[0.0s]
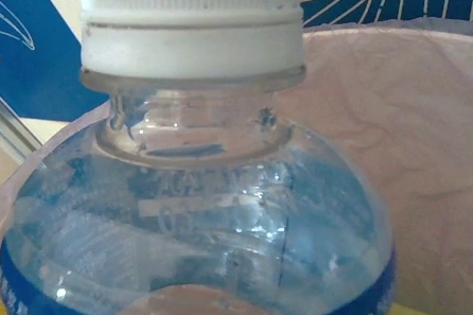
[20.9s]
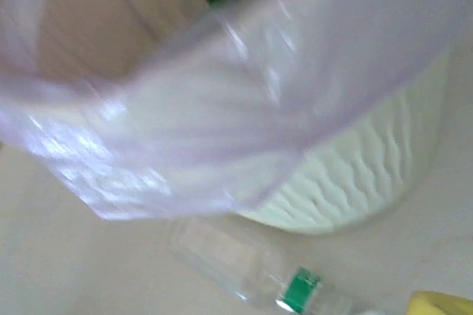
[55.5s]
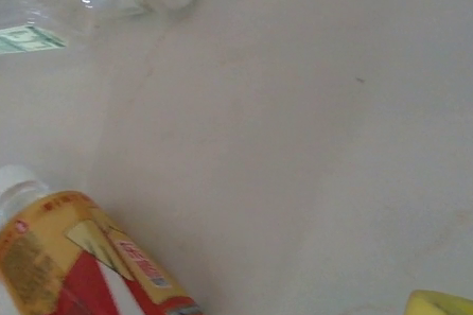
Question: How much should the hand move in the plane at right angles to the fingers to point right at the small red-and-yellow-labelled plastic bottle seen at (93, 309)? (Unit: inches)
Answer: 2 in to the left, then 2 in down

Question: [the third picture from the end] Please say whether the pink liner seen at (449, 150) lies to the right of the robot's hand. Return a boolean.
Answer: True

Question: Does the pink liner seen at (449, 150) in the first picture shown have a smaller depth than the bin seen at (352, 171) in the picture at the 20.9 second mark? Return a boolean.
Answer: True

